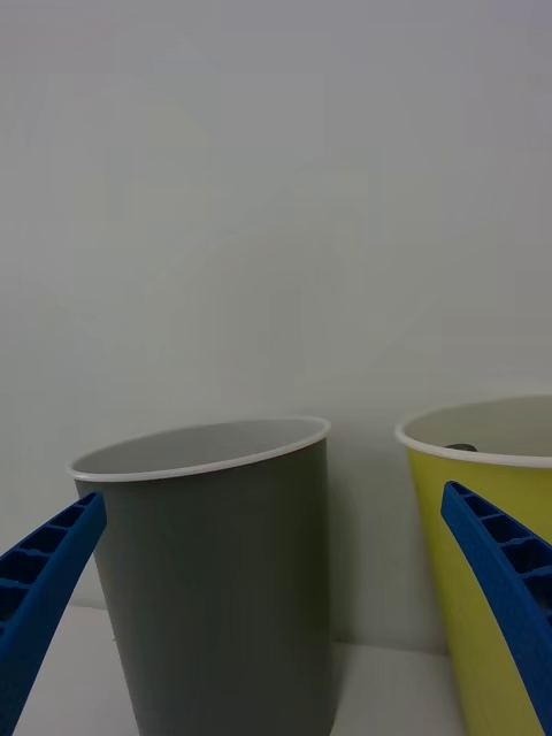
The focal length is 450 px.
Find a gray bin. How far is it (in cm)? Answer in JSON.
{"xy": [213, 576], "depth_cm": 28.3}
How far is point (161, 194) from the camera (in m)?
0.475
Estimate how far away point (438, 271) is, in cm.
38.3
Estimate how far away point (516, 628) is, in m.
0.099
